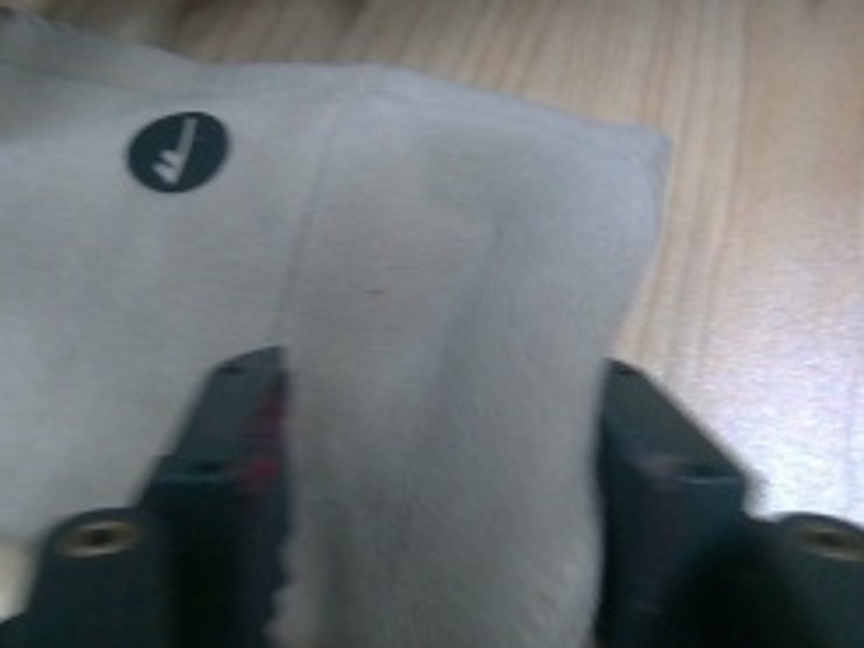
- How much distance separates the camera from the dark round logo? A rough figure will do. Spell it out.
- eleven centimetres
